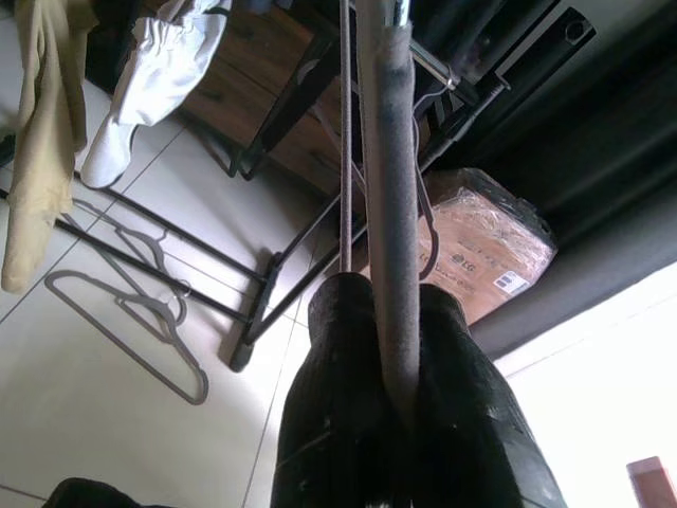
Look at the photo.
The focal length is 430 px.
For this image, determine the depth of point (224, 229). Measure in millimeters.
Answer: It's 1171mm away.
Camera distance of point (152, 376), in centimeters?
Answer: The camera is 85.5cm from point (152, 376).
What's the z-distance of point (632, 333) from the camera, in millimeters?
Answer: 1022mm, roughly.
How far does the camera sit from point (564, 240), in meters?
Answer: 1.160m from the camera.
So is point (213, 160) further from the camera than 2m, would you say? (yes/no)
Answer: no
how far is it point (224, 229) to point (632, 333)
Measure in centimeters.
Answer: 105.8cm or so.
